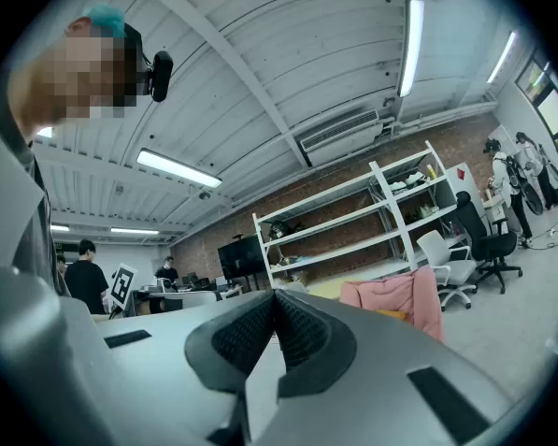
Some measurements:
| viewer distance to the point at (321,230) | 245 cm |
| foreground pick, the point at (333,132) vs the point at (271,107) | The point at (271,107) |
| the point at (189,267)-the point at (287,254) closer to camera | The point at (287,254) |
| the point at (312,182) z-depth | 264 cm |
| depth of the point at (261,211) | 307 cm |
| point-to-point distance the point at (189,267)–the point at (271,107) | 482 cm |
